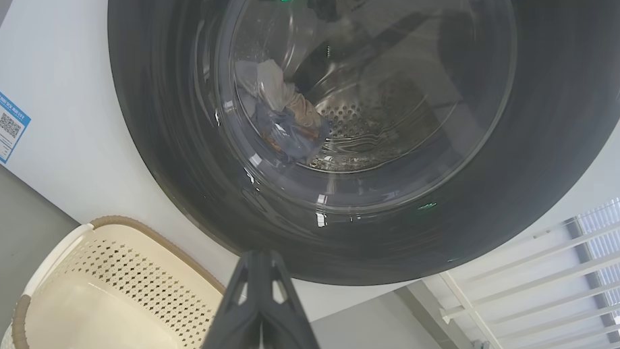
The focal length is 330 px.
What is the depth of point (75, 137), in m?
0.428
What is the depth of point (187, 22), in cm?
31.1
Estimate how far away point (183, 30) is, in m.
0.314
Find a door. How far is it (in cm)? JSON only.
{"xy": [566, 134], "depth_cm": 29.3}
